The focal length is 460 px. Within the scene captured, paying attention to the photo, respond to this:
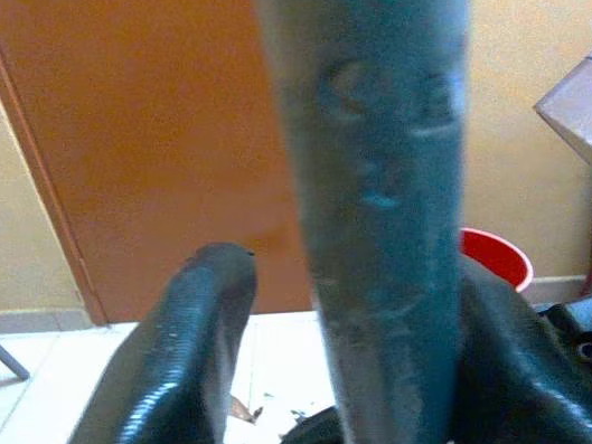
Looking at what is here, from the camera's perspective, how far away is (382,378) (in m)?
0.06

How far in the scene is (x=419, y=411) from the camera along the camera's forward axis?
0.06 m

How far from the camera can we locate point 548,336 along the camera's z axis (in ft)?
0.21

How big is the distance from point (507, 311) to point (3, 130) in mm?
1147

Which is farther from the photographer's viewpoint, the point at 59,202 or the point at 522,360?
the point at 59,202

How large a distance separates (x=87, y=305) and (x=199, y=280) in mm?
1259

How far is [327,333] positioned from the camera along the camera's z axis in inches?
2.46

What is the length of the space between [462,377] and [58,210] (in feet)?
3.79

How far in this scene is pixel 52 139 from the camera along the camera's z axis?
0.99 m

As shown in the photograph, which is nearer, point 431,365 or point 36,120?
point 431,365

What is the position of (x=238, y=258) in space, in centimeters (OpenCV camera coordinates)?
(-1.1, 0.7, 8.4)

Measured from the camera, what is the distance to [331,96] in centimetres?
4.4

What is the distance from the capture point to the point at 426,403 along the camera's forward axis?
63 mm

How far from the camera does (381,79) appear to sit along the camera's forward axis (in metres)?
0.04

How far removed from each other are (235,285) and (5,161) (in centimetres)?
114.1

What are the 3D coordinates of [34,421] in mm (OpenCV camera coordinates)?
(-589, 448, 988)

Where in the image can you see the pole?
(375, 216)

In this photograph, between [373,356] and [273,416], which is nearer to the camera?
[373,356]
